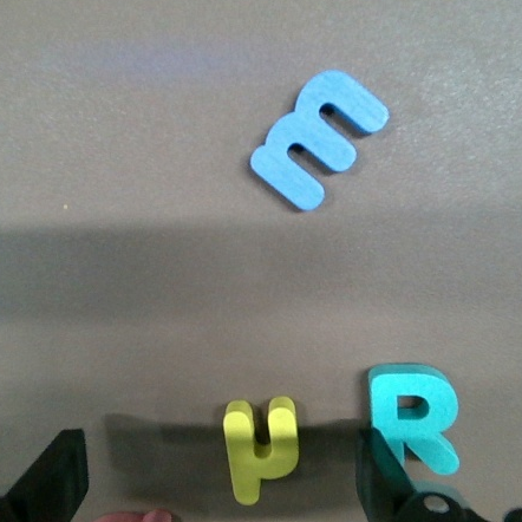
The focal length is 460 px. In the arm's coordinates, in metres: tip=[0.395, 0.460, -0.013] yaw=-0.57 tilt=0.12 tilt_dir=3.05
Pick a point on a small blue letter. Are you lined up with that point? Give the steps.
Small blue letter: at (412, 428)
Where the gripper would land: (221, 433)
Offset right in the picture ≈ 0.063 m
Offset up in the picture ≈ 0.013 m
Picture right, in the arm's axes = (cos(yaw), sin(yaw)) = (cos(-0.57), sin(-0.57)) = (0.842, -0.540)
Picture up, in the arm's axes = (-sin(yaw), cos(yaw)) = (0.540, 0.842)
Move = offset right × picture right + offset up × picture up = 0.063 × (0.842, -0.540) + 0.013 × (0.540, 0.842) = (0.060, -0.023) m
New position = tip + move = (0.395, 0.460) + (0.060, -0.023) = (0.455, 0.437) m
Distance to move = √(0.060² + (-0.023)²) = 0.064 m
Lined up (within 0.02 m)? 0.064 ≥ 0.02, so no
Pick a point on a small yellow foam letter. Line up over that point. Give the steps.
Small yellow foam letter: at (255, 461)
Where the gripper would land: (221, 433)
Offset right in the picture ≈ 0.014 m
Offset up in the picture ≈ 0.000 m
Picture right, in the arm's axes = (cos(yaw), sin(yaw)) = (cos(-0.57), sin(-0.57)) = (0.842, -0.540)
Picture up, in the arm's axes = (-sin(yaw), cos(yaw)) = (0.540, 0.842)
Move = offset right × picture right + offset up × picture up = 0.014 × (0.842, -0.540) + 0.000 × (0.540, 0.842) = (0.012, -0.008) m
New position = tip + move = (0.395, 0.460) + (0.012, -0.008) = (0.407, 0.452) m
Distance to move = √(0.012² + (-0.008)²) = 0.014 m
Lined up before the move (within 0.02 m)? 0.014 < 0.02, so yes
